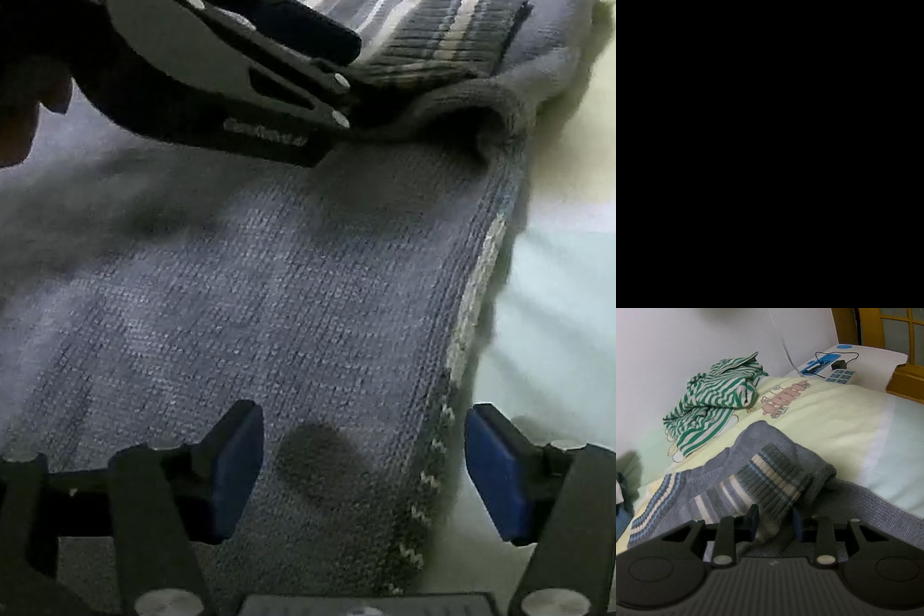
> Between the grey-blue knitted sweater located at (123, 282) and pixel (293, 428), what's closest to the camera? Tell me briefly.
Should be pixel (293, 428).
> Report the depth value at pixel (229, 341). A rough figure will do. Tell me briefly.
Pixel (229, 341) sits about 8 inches away.
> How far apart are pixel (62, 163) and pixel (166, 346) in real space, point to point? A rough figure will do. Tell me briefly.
About 5 inches apart.
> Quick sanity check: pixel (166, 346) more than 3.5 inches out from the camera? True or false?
True.
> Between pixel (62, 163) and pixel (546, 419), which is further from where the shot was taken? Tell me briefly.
It would be pixel (62, 163).
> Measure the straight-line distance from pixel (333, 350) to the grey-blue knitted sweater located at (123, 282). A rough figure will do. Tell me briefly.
I get 3 inches.
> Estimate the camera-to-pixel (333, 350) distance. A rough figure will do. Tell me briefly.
Approximately 8 inches.
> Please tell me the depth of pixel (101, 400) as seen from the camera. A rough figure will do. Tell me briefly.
Depth: 8 inches.
